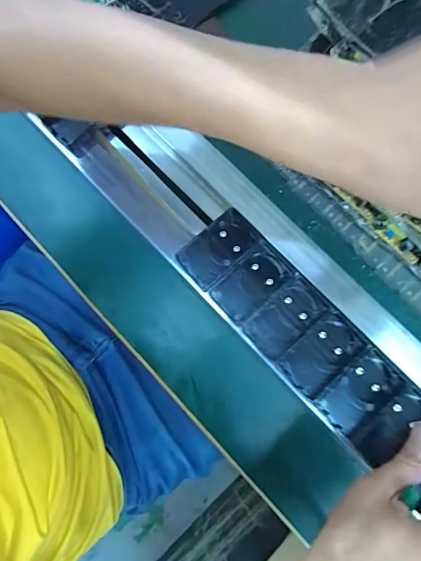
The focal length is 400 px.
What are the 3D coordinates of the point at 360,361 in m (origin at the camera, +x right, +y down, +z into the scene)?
(0.132, 0.071, 0.358)

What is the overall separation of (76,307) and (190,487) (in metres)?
0.766

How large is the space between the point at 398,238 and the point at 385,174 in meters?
0.254

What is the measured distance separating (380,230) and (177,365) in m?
0.254

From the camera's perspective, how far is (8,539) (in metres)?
0.399

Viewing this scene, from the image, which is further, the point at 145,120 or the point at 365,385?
the point at 365,385

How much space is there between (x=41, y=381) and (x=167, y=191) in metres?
0.274

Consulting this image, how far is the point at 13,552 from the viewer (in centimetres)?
39.6

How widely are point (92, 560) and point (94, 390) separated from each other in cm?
79.1

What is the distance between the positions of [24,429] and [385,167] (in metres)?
0.422

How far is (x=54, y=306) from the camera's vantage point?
57.2cm

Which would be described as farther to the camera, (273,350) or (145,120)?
(273,350)

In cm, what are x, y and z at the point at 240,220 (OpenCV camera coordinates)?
(2.9, -5.7, 37.4)

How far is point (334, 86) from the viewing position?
19.1 centimetres

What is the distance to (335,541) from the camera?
0.273 metres

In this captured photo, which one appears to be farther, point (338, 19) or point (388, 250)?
point (388, 250)

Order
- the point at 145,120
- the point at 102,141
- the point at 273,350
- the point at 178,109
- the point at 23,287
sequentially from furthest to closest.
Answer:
the point at 23,287 > the point at 102,141 > the point at 273,350 > the point at 145,120 > the point at 178,109

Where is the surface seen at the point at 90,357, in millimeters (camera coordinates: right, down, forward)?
(-161, 103, 557)

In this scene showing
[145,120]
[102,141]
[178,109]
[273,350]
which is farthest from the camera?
[102,141]

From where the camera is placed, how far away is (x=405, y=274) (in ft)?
1.374

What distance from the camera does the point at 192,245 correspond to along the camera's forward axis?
36.7cm

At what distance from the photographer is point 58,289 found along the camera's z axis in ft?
1.878

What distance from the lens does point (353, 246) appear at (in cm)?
43.3
